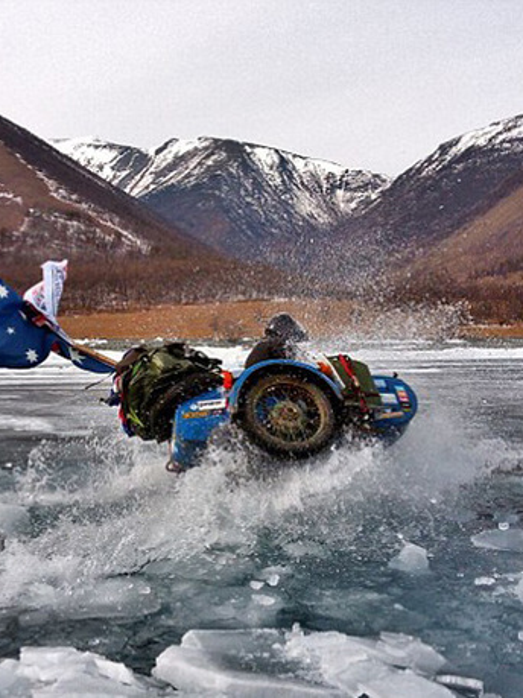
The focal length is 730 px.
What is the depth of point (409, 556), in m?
5.08
